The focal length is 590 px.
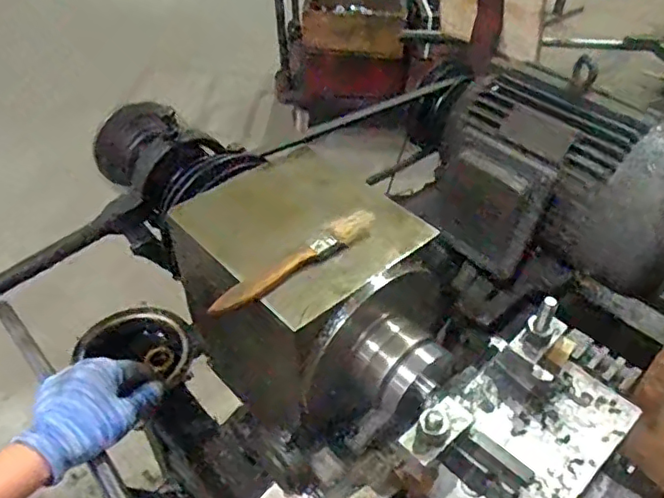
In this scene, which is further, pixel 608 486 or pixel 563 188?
pixel 563 188

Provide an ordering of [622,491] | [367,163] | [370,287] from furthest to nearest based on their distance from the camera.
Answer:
[367,163] → [622,491] → [370,287]

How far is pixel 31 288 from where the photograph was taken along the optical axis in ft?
1.927

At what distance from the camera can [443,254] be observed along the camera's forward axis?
27.63 inches

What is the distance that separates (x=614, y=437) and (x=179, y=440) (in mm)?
452

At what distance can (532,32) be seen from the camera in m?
0.894

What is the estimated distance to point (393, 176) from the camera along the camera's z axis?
79.4 centimetres

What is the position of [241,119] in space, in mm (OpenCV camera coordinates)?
(-387, -555, 2534)

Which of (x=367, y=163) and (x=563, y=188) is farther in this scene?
(x=367, y=163)

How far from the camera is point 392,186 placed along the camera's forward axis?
2.609ft

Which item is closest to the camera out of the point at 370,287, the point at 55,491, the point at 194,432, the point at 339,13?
the point at 370,287

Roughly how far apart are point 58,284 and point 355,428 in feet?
1.105

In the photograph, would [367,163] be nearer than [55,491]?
Yes

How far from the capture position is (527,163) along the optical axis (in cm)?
65.0

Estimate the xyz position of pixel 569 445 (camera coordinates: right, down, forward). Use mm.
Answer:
(182, 151, 448)

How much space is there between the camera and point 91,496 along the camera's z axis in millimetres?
1302

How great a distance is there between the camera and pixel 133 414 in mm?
501

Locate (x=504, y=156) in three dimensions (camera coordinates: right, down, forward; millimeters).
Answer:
(195, -105, 663)

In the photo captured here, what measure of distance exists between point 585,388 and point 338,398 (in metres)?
0.209

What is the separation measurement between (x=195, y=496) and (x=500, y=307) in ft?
1.354

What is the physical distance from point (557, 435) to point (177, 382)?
16.10 inches

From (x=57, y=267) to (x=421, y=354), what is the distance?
1.227 ft

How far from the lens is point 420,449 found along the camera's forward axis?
0.407 meters
